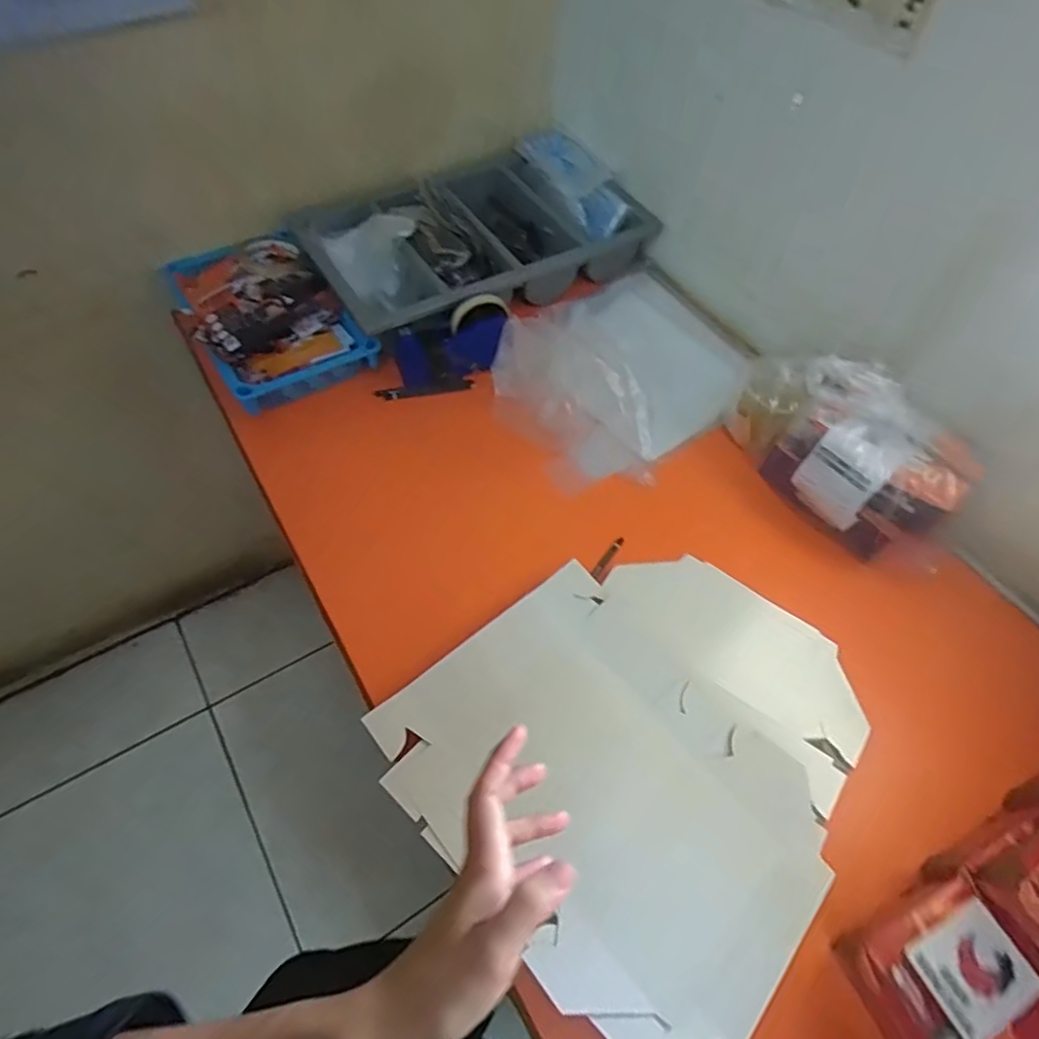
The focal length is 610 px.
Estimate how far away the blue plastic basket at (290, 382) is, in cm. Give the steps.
Edge pixels: (224, 246), (319, 390)
Physical size ~ 24.3 cm
Size in the image = sqrt((319 - 224)**2 + (390 - 246)**2) = 173 px
Depth = focal length * physical size / size in the image = 610 * 24.3 / 173 = 85.7 cm
